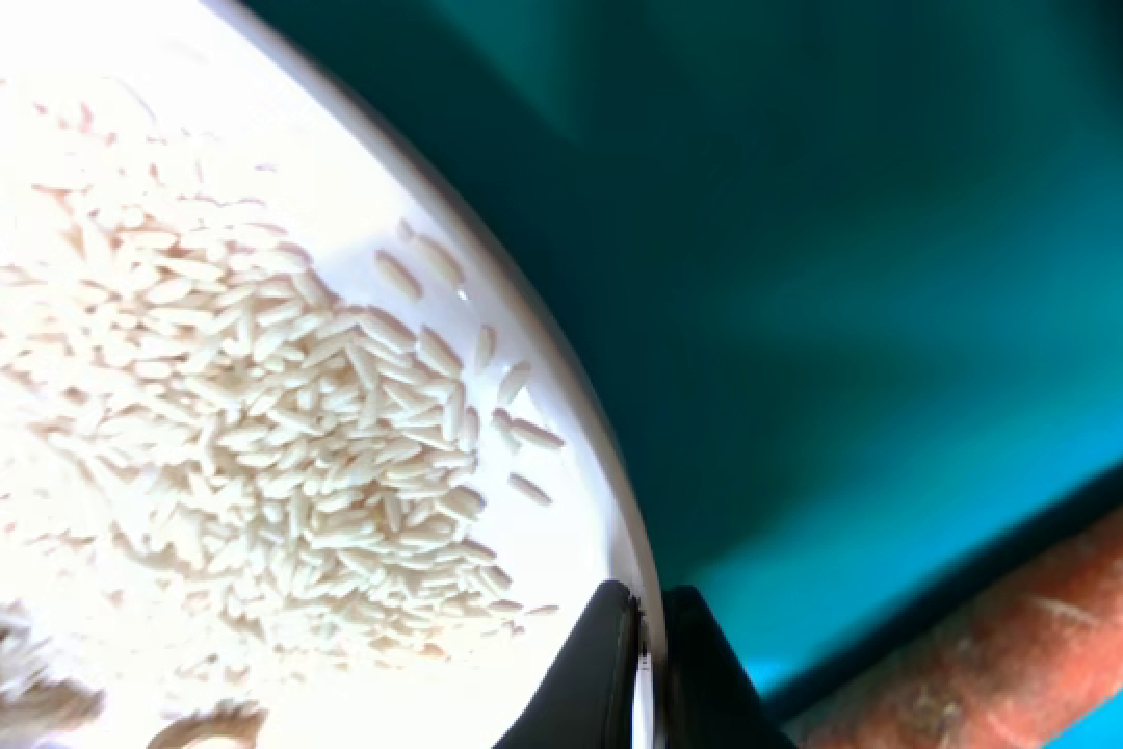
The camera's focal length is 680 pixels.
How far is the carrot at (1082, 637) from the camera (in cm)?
10.3
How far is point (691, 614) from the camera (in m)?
0.080
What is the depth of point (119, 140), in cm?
6.8
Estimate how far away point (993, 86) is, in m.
0.069
